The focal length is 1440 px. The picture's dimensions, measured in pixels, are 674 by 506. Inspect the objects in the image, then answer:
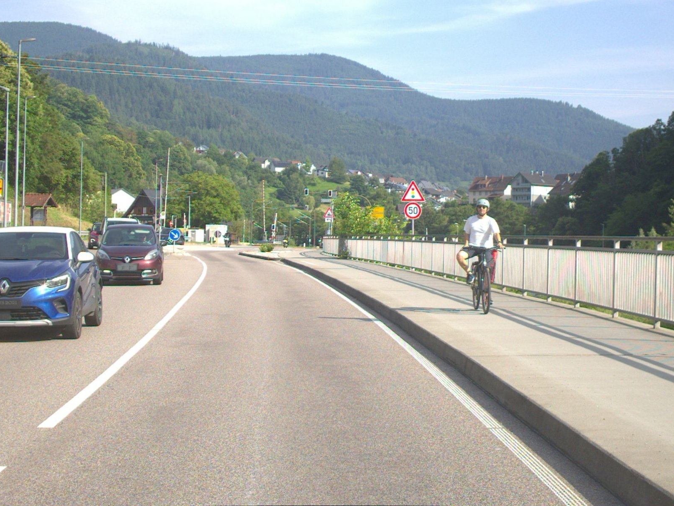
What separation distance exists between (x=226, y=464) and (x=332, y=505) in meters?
1.47

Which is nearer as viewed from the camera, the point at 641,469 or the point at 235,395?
the point at 641,469

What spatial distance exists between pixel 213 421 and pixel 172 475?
2511 millimetres

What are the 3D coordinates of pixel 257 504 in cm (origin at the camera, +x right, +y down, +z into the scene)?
(-44, 137, 788)

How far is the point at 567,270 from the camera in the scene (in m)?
25.9

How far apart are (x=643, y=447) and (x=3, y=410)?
560 cm

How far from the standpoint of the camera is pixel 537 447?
1012cm

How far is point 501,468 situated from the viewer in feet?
30.2

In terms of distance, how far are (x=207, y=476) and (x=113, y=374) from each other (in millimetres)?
6147

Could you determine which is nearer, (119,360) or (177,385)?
(177,385)

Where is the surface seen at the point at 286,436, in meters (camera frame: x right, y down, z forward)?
(-0.37, 1.33, 10.60)

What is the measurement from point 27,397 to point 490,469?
17.5 feet

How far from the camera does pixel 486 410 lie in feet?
40.3

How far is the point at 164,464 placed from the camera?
9.30 m

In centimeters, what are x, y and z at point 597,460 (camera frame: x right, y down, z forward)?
(161, 127, 895)

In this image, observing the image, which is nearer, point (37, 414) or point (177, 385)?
point (37, 414)

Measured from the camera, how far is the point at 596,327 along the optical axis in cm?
1959

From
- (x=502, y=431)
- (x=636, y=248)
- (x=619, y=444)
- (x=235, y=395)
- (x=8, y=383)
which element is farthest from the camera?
(x=636, y=248)

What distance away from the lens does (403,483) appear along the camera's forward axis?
860 centimetres

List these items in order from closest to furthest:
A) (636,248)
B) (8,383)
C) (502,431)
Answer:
(502,431) < (8,383) < (636,248)

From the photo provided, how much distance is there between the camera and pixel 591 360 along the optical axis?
14.6 m

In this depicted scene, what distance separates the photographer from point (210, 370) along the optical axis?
51.1 feet

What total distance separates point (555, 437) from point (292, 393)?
11.7 ft
